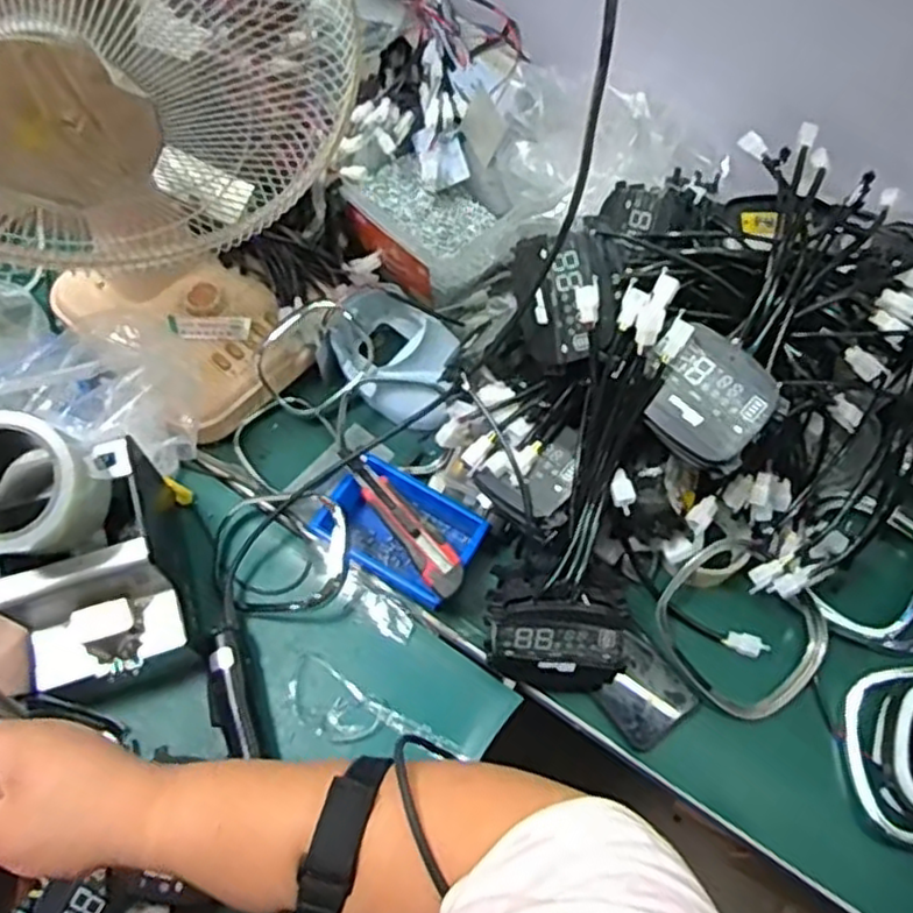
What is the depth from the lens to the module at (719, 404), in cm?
64.6
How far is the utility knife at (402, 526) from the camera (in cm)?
73.9
